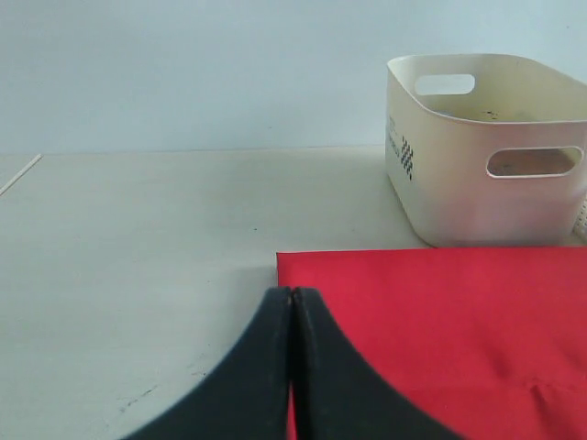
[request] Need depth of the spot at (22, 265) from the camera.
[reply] 46.0 cm.
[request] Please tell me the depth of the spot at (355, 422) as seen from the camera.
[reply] 6.2 cm.
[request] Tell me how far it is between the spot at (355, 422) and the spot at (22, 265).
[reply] 48.8 cm.
